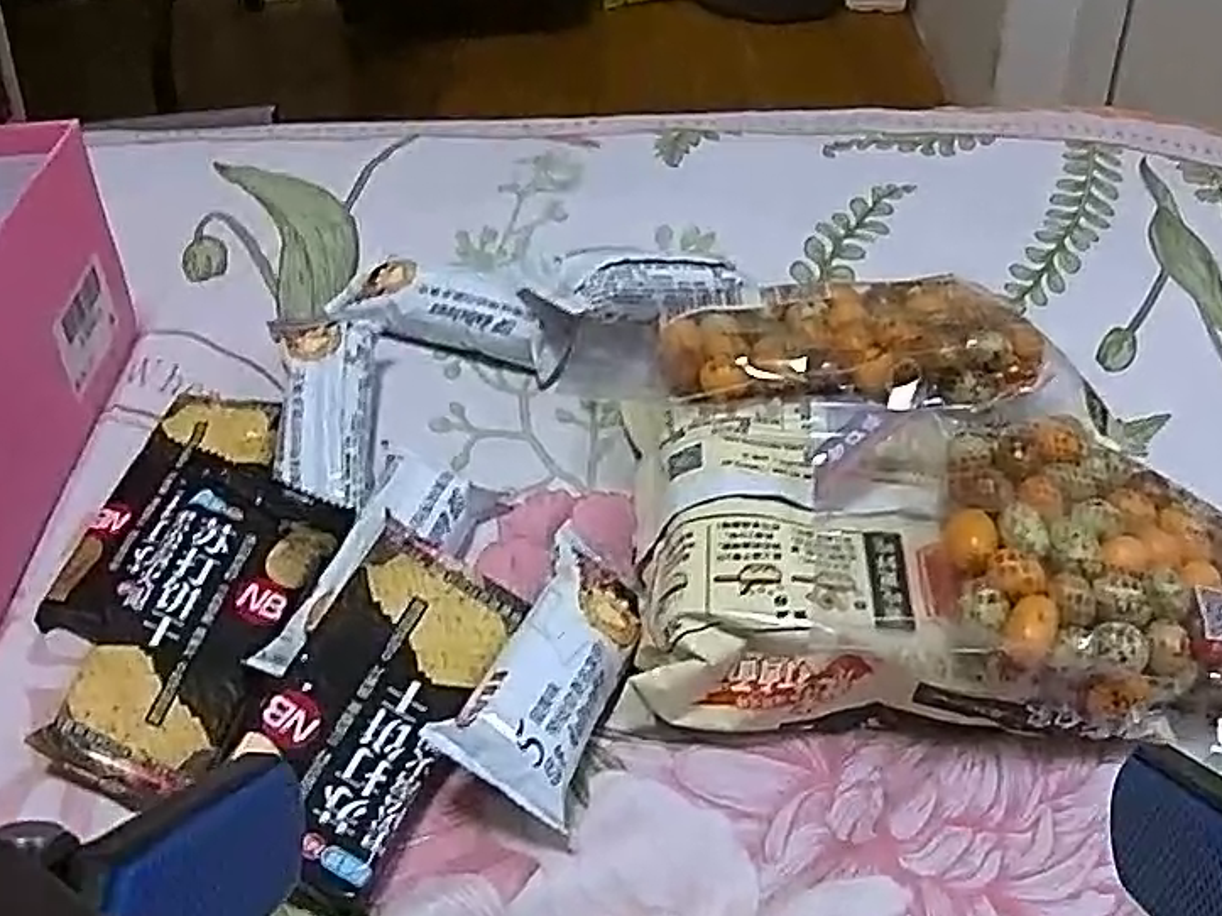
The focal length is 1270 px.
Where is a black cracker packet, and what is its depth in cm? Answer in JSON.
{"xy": [414, 631], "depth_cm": 37.7}
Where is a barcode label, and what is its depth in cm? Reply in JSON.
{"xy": [87, 333], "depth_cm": 47.1}
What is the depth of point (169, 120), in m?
1.412
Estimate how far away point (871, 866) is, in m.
0.349
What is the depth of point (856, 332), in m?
0.454
